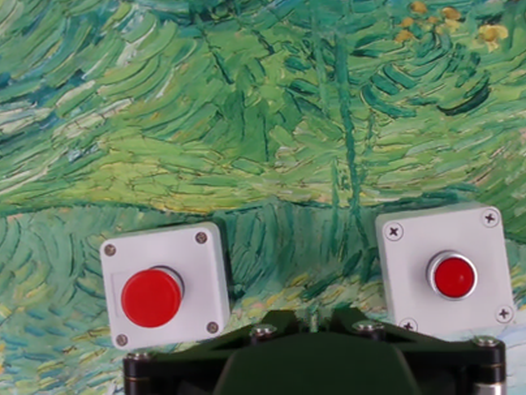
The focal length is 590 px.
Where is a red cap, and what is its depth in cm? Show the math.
Pixel: (152, 292)
Edges: (121, 298), (181, 298)
Span in the image = 181 - 121 = 60 px
Real span: about 3.5 cm
Distance = focal length * real span / span in the image = 590 * 3.5 / 60 = 34.4 cm
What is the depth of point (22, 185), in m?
0.441
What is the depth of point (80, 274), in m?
0.442
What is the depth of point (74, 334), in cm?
44.3
